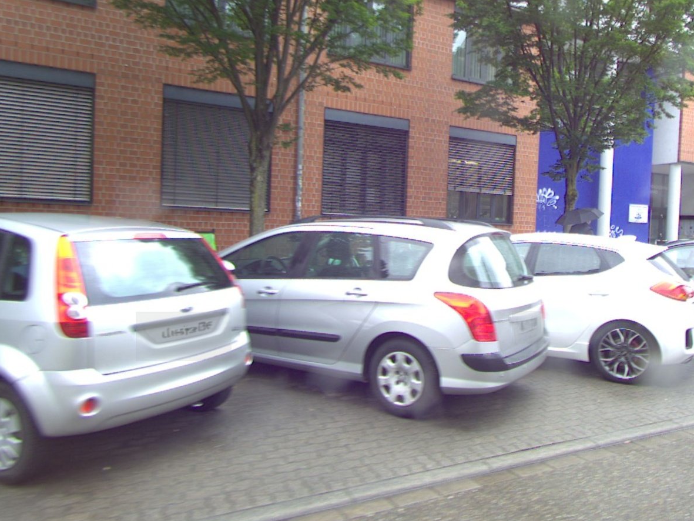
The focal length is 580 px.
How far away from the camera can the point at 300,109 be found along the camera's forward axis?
45.2ft

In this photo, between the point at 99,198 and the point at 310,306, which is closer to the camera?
the point at 310,306

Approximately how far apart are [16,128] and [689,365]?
1196 centimetres

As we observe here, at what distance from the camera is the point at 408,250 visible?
4.65m

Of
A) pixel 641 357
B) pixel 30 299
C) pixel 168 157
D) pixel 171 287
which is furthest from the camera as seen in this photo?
pixel 168 157

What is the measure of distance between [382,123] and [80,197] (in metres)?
7.02

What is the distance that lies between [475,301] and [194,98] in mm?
10097

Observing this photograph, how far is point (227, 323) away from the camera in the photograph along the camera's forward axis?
4138 mm

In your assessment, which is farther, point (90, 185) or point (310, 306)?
point (90, 185)

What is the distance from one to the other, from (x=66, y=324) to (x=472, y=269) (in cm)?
272

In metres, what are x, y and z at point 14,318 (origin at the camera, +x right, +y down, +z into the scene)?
(-1.82, 0.31, 3.43)

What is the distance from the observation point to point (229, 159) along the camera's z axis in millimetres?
13269

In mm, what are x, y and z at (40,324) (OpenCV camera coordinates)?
(-1644, 332, 3337)

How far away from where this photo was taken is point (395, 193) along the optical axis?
50.5 ft

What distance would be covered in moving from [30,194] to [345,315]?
30.4 ft

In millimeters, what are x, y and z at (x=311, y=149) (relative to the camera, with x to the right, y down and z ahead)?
(-822, -2549, 13932)

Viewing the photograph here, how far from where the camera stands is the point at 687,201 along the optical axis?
22909 mm

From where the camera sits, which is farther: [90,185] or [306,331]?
[90,185]

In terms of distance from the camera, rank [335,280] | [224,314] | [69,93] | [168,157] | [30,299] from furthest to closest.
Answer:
[168,157]
[69,93]
[335,280]
[224,314]
[30,299]

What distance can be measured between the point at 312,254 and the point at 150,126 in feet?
28.2

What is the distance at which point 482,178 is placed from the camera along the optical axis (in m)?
16.4

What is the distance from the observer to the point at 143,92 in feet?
40.6

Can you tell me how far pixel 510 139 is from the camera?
1633 centimetres
